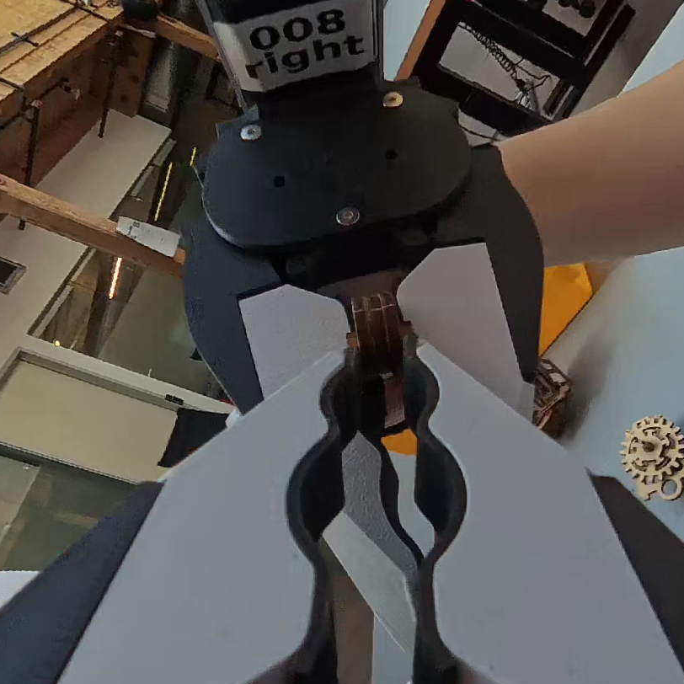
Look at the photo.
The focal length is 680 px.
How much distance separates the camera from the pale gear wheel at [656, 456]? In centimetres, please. The camera is 40.9 centimetres from the pale gear wheel at [656, 456].
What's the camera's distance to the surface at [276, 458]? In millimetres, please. 99 millimetres.
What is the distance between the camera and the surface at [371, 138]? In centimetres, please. 19.0 centimetres or so.
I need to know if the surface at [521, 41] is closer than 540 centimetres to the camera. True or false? true
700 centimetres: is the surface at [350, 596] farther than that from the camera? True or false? false
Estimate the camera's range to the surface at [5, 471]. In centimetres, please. 494.4 centimetres.
